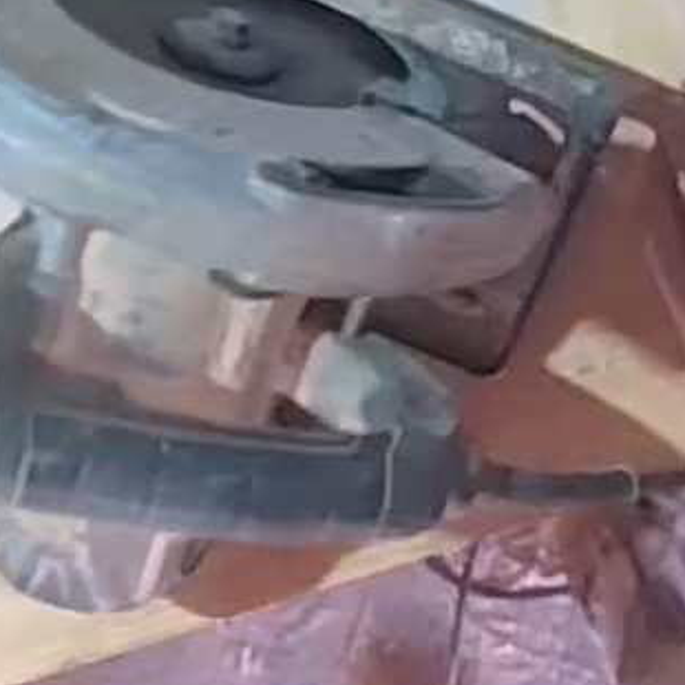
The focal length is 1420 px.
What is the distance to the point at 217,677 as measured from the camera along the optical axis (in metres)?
1.47

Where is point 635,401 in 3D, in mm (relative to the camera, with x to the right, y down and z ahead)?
(117, 23, 571)

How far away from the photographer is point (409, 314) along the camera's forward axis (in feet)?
1.83

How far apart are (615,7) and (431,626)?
940 mm

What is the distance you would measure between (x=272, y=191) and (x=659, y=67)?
0.719 ft

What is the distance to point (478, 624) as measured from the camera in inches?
54.97

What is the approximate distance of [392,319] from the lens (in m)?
0.56

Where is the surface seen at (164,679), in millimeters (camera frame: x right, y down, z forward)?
(-173, 328, 1479)

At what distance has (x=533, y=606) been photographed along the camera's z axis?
1393 mm

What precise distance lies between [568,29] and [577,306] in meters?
0.11

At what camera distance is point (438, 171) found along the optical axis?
1.430 feet

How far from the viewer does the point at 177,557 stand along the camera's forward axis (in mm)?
555

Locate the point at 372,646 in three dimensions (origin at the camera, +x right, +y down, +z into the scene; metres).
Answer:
(0.031, 0.290, 1.427)

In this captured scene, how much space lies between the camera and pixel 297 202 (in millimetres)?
398

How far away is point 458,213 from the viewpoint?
0.43 m
